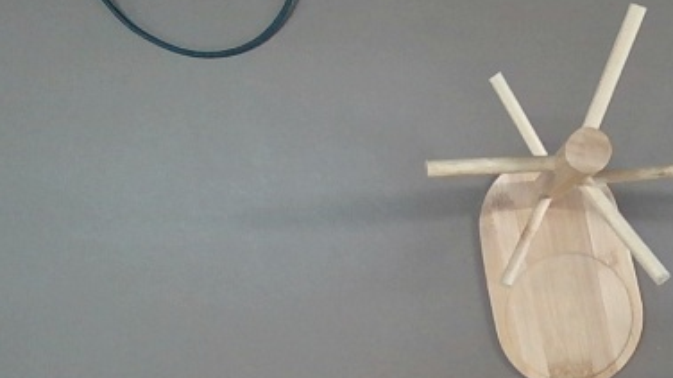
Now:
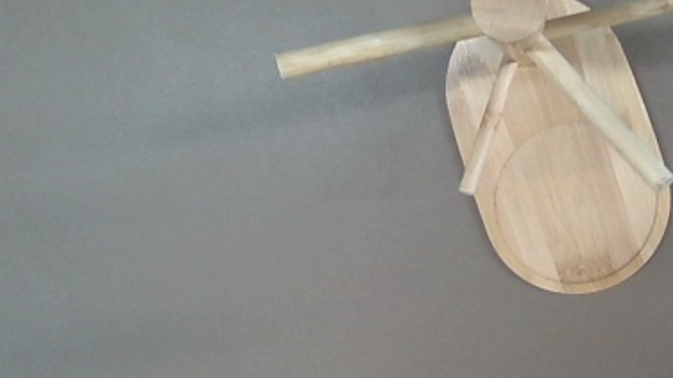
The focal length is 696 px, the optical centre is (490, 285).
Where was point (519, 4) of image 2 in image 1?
[594, 152]
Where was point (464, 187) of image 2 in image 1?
[504, 280]
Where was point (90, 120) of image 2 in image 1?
[186, 200]
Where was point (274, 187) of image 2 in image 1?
[327, 273]
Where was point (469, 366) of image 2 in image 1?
out of view
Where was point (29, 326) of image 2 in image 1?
[81, 365]
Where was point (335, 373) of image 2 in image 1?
out of view
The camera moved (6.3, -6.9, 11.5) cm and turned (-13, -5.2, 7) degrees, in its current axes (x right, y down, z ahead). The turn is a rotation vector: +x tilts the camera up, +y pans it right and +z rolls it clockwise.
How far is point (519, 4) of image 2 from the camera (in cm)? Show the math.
Same point in image 1: (594, 152)
Lens distortion: small
With the camera's turn undone = (594, 152) rotated by (13, 5.2, -7) degrees = (641, -43)
Shift in x = 641 - 519 = 122 px
Pixels from centre = 641 - 490 = 151 px
Depth = (focal length * move right - pixels from centre * move ahead) / shift = (696 * 6.3 - 151 * 11.5) / 122 = (4384.8 - 1736.5) / 122 = 2648.3 / 122 = 21.7 cm
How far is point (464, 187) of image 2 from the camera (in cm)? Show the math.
Same point in image 1: (504, 280)
Lens distortion: small
With the camera's turn undone = (504, 280) rotated by (13, 5.2, -7) degrees = (558, 113)
Shift in x = 558 - 464 = 94 px
Pixels from centre = 558 - 490 = 68 px
Depth = (focal length * move right - pixels from centre * move ahead) / shift = (696 * 6.3 - 68 * 11.5) / 94 = (4384.8 - 782) / 94 = 3602.8 / 94 = 38.3 cm
